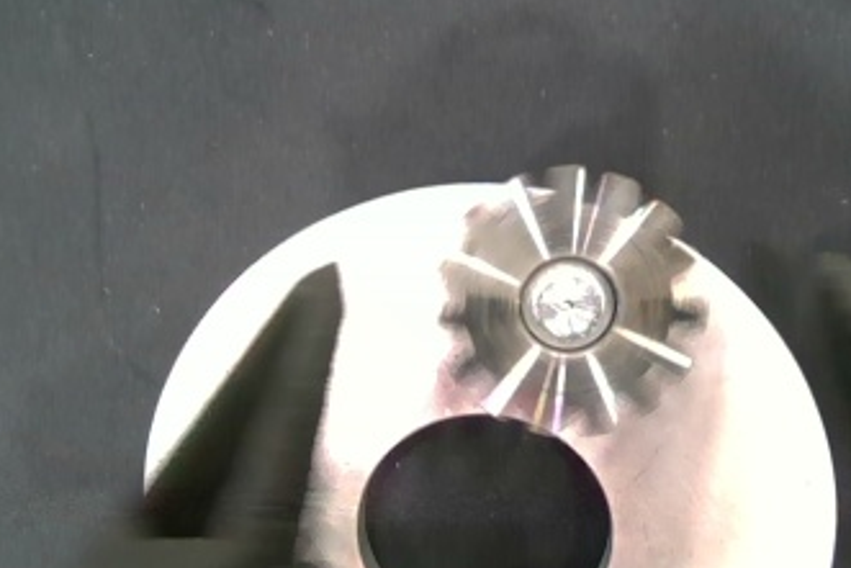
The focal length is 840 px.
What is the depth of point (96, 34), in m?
0.157
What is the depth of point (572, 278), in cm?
12.2
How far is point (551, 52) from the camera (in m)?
0.153
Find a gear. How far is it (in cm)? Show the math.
Location: (564, 268)
Edge pixels: (543, 181), (600, 429)
Span in pixels = sqrt((600 - 543)**2 + (429 - 181)**2) = 254 px
True span ~ 3.9 cm
Distance = focal length * true span / span in pixels = 840 * 3.9 / 254 = 12.9 cm
